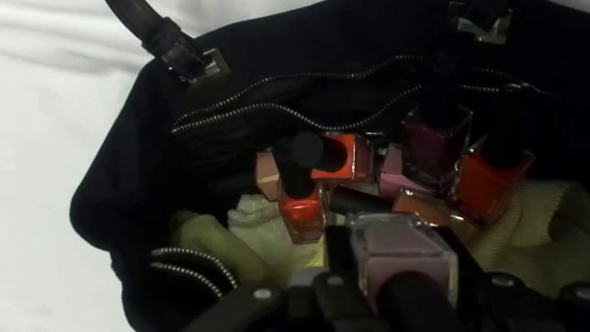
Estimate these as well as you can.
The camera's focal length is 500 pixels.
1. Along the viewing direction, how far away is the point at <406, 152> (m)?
0.266 metres
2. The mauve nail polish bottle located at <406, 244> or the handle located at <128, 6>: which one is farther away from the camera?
the handle
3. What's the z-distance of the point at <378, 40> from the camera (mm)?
223 millimetres
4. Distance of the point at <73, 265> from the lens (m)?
0.423 metres
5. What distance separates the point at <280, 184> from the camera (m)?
0.286 metres
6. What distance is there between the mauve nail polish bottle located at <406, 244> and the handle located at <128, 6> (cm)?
15.1 centimetres
